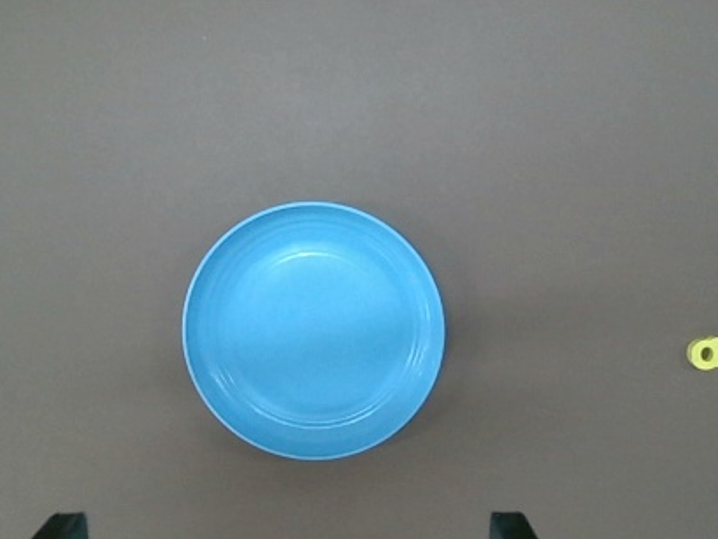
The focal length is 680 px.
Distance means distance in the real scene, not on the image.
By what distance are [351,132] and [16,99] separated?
0.855 feet

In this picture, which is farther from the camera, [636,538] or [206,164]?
[636,538]

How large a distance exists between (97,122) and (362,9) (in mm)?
220

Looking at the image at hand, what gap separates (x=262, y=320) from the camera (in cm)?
52.9

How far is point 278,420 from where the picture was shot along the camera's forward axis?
528 mm

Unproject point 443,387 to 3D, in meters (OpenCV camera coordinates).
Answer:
(0.066, 0.093, 0.541)

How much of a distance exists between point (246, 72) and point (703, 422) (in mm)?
451

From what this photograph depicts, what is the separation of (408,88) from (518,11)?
0.328 ft

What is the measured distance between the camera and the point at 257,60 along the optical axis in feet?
1.686

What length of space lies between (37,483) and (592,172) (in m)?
0.507

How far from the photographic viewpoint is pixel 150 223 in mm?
525

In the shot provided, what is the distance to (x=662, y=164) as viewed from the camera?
1.728ft

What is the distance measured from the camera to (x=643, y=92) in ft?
1.709

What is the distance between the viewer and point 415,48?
0.515 m

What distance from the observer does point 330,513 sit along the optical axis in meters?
0.550

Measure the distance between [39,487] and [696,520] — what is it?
53.4 cm

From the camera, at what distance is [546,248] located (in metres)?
0.532

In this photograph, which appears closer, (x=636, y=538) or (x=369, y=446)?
(x=369, y=446)

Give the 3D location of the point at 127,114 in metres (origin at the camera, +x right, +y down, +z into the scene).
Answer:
(-0.179, -0.119, 0.516)

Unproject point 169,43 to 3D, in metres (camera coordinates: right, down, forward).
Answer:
(-0.144, -0.172, 0.511)
